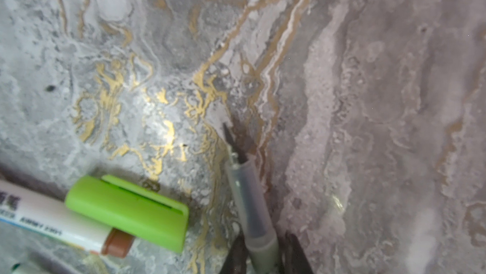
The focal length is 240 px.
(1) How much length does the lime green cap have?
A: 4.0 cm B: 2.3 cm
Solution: A
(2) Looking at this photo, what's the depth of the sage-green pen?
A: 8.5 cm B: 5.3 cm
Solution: A
